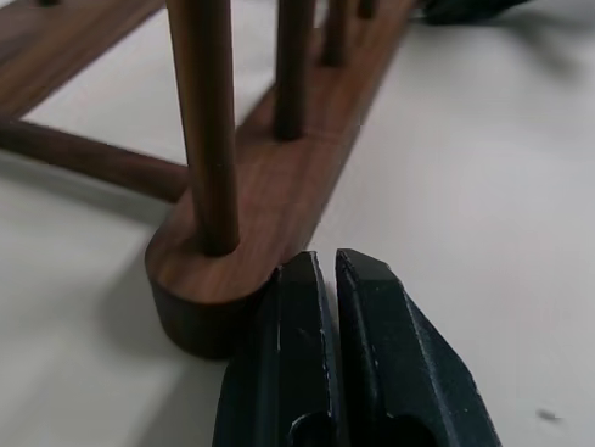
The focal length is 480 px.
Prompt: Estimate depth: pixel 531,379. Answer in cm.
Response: 9.7

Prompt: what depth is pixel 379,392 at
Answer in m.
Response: 0.062

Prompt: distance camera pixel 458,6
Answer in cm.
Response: 20.7

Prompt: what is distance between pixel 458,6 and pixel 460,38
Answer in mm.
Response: 15

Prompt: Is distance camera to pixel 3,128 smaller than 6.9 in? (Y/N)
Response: Y.

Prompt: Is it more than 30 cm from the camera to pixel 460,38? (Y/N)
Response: N.

